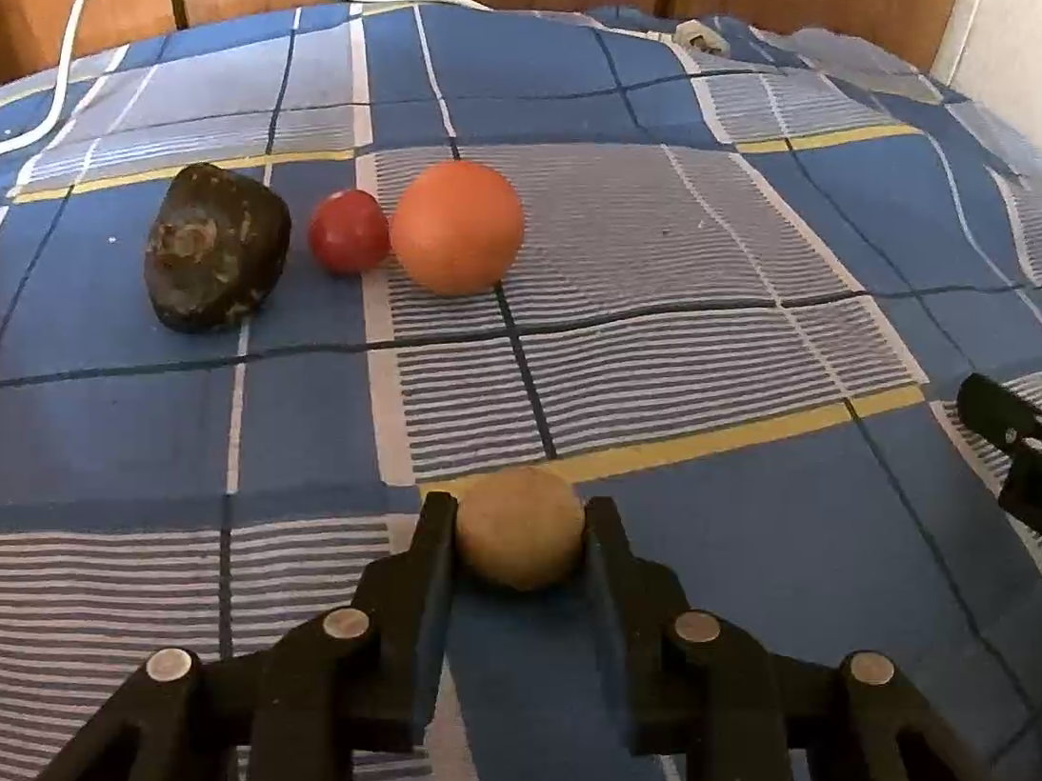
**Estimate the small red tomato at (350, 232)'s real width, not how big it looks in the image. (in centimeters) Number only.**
2.4

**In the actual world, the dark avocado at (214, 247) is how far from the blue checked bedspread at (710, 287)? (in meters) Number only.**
0.153

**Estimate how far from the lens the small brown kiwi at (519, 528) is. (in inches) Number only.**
4.1

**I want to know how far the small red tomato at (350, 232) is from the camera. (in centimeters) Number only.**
15.9

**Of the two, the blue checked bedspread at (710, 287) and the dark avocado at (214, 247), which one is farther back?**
blue checked bedspread

